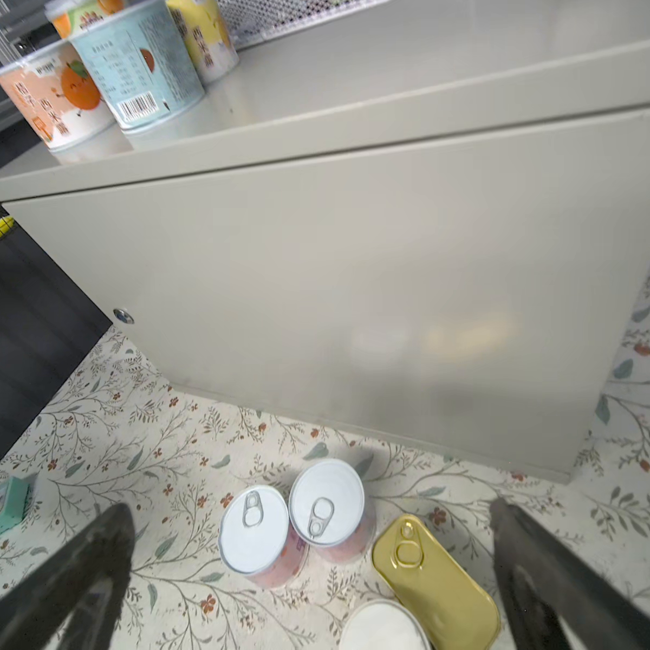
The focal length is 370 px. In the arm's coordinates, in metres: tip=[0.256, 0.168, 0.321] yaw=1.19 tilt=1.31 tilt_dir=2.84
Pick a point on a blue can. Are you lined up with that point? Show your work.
Blue can: at (130, 48)
Spot straight below the gripper: below the image
Offset right in the image ≈ -0.099 m
Offset up in the image ≈ 0.263 m
Image right, in the arm's axes = (cos(yaw), sin(yaw)) = (cos(1.19), sin(1.19)) = (0.372, 0.928)
Image up, in the arm's axes = (-sin(yaw), cos(yaw)) = (-0.928, 0.372)
Move = offset right × image right + offset up × image up = -0.099 × (0.372, 0.928) + 0.263 × (-0.928, 0.372) = (-0.281, 0.006) m
Goal = tip + move = (0.256, 0.168) + (-0.281, 0.006) = (-0.025, 0.174) m
Distance to move = √((-0.281)² + 0.006²) = 0.281 m
Lined up (within 0.02 m)? 0.281 ≥ 0.02, so no
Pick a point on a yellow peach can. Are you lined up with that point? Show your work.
Yellow peach can: at (47, 82)
Spot straight below the gripper: below the image
Offset right in the image ≈ -0.194 m
Offset up in the image ≈ 0.305 m
Image right, in the arm's axes = (cos(yaw), sin(yaw)) = (cos(1.19), sin(1.19)) = (0.372, 0.928)
Image up, in the arm's axes = (-sin(yaw), cos(yaw)) = (-0.928, 0.372)
Move = offset right × image right + offset up × image up = -0.194 × (0.372, 0.928) + 0.305 × (-0.928, 0.372) = (-0.355, -0.067) m
Goal = tip + move = (0.256, 0.168) + (-0.355, -0.067) = (-0.099, 0.101) m
Distance to move = √((-0.355)² + (-0.067)²) = 0.361 m
Lined up (within 0.02 m)? 0.361 ≥ 0.02, so no
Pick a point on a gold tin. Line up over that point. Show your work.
Gold tin: at (437, 590)
Spot straight below the gripper: below the image
Offset right in the image ≈ 0.022 m
Offset up in the image ≈ 0.038 m
Image right, in the arm's axes = (cos(yaw), sin(yaw)) = (cos(1.19), sin(1.19)) = (0.372, 0.928)
Image up, in the arm's axes = (-sin(yaw), cos(yaw)) = (-0.928, 0.372)
Move = offset right × image right + offset up × image up = 0.022 × (0.372, 0.928) + 0.038 × (-0.928, 0.372) = (-0.027, 0.035) m
Goal = tip + move = (0.256, 0.168) + (-0.027, 0.035) = (0.229, 0.203) m
Distance to move = √((-0.027)² + 0.035²) = 0.044 m
Lined up before moving (within 0.02 m)? 0.044 ≥ 0.02, so no
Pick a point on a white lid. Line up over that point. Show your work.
White lid: at (329, 499)
Spot straight below the gripper: below the image
Offset right in the image ≈ -0.060 m
Offset up in the image ≈ 0.110 m
Image right, in the arm's axes = (cos(yaw), sin(yaw)) = (cos(1.19), sin(1.19)) = (0.372, 0.928)
Image up, in the arm's axes = (-sin(yaw), cos(yaw)) = (-0.928, 0.372)
Move = offset right × image right + offset up × image up = -0.060 × (0.372, 0.928) + 0.110 × (-0.928, 0.372) = (-0.124, -0.015) m
Goal = tip + move = (0.256, 0.168) + (-0.124, -0.015) = (0.132, 0.153) m
Distance to move = √((-0.124)² + (-0.015)²) = 0.125 m
Lined up before moving (within 0.02 m)? 0.125 ≥ 0.02, so no
